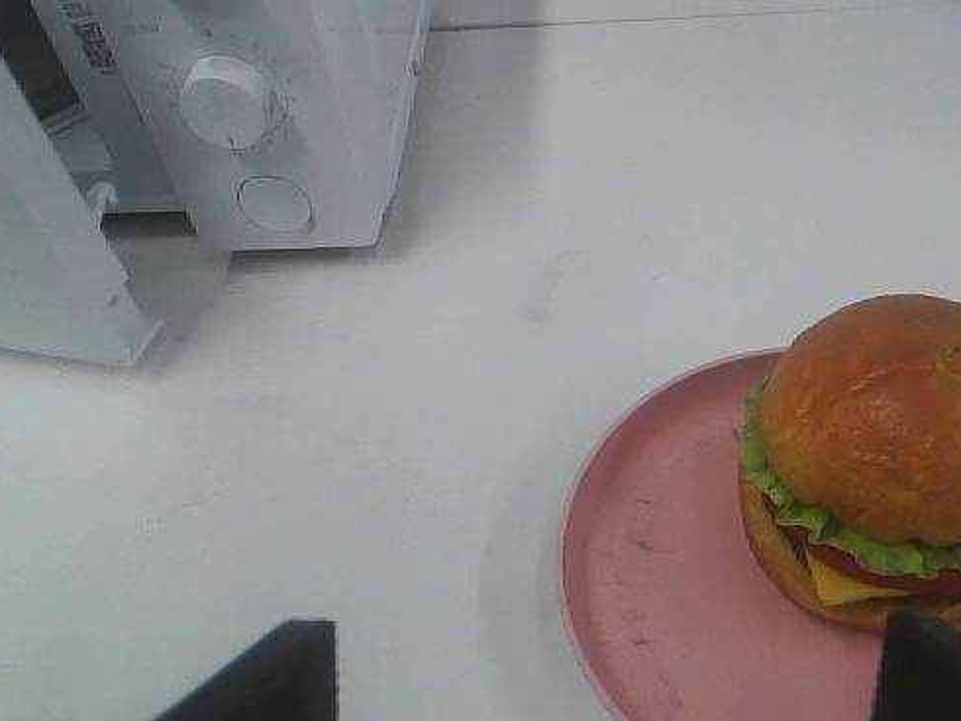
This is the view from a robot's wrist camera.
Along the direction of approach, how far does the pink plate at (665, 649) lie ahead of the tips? roughly 22.2 centimeters
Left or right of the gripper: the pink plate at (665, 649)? right
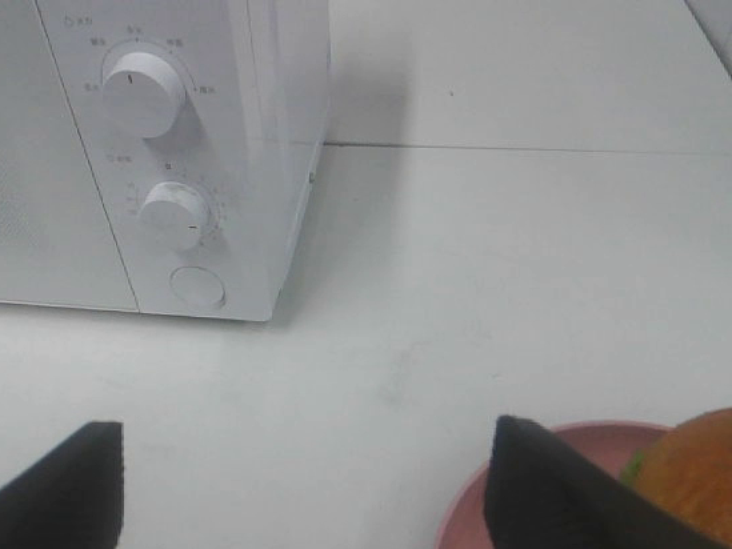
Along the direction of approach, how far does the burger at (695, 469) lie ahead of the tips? roughly 12.4 centimeters
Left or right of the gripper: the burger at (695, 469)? right
